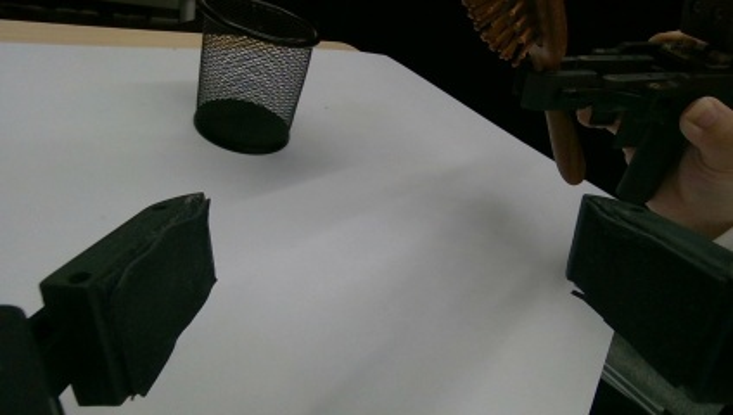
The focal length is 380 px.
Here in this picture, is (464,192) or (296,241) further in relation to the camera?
(464,192)

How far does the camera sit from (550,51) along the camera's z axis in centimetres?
20.4

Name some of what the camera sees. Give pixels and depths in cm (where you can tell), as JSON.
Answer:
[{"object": "mesh cup", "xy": [249, 78]}, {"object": "brush handle", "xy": [564, 144], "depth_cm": 26.3}]

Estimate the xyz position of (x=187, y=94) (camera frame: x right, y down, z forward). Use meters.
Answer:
(-0.169, -0.107, 0.351)

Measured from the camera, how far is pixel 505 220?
0.38 meters

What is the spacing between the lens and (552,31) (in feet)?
0.64

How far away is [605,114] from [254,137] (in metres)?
0.27

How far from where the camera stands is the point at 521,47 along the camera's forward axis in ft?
0.69

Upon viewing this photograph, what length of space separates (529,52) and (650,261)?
0.19 m

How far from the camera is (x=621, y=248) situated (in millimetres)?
77

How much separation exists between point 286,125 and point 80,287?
281 millimetres

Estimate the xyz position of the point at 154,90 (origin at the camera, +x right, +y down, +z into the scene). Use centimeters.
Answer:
(-19.1, -10.6, 33.6)

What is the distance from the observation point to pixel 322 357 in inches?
7.86

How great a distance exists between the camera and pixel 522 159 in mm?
538

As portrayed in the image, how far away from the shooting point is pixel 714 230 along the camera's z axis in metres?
0.26

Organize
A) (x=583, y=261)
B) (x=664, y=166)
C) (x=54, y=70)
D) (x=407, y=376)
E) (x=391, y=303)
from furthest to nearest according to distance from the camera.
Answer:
(x=54, y=70) > (x=664, y=166) > (x=391, y=303) > (x=407, y=376) > (x=583, y=261)

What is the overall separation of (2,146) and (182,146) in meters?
0.10

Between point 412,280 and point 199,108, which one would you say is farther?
point 199,108
